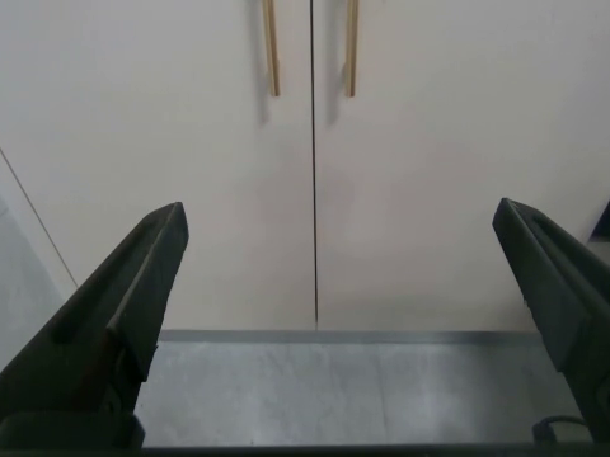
depth of the cabinet doors at 314,152: 54.3cm
depth to point 585,197: 57.4cm
closest between point 215,248 and point 10,105: point 10,105
measured depth of point 17,293: 63.8cm
camera-nearest of point 112,140 and point 264,271: point 112,140
